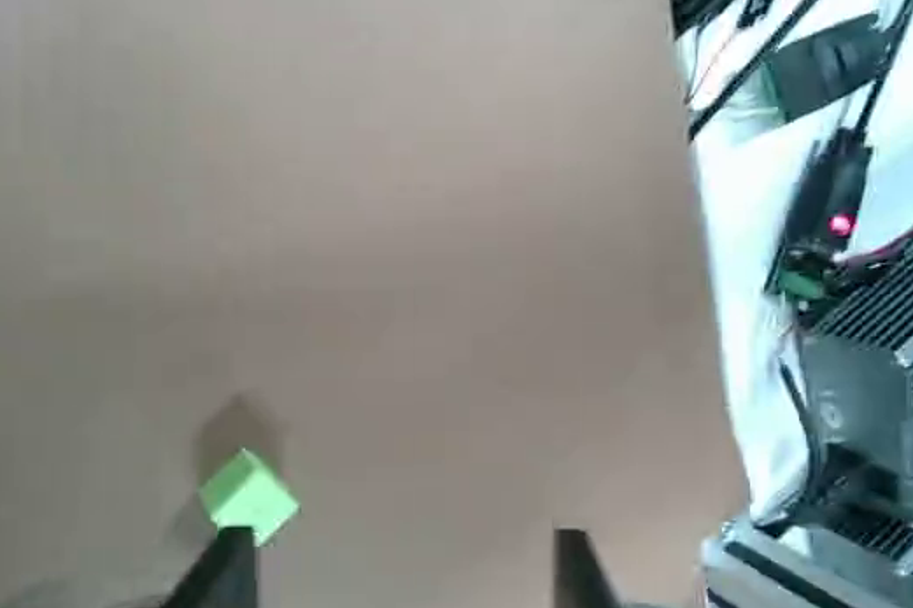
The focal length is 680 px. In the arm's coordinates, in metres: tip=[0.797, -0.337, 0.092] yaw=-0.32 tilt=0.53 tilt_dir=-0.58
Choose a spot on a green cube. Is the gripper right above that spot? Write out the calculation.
Green cube: pixel (249, 494)
Spot straight below the gripper: (301, 429)
Error right in the picture ~ -0.023 m
Error up in the picture ~ -0.006 m
Picture right, in the arm's axes = (cos(yaw), sin(yaw)) = (cos(-0.32), sin(-0.32)) = (0.949, -0.315)
Picture up, in the arm's axes = (-sin(yaw), cos(yaw)) = (0.315, 0.949)
Move = error right * picture right + error up * picture up = -0.023 * (0.949, -0.315) + (-0.006) * (0.315, 0.949) = (-0.024, 0.002) m
Target = tip + move = (0.797, -0.337) + (-0.024, 0.002) = (0.773, -0.335) m
Length of the move = sqrt((-0.024)**2 + 0.002**2) = 0.024 m
Lined up (within 0.02 m)? 0.024 >= 0.02, so no
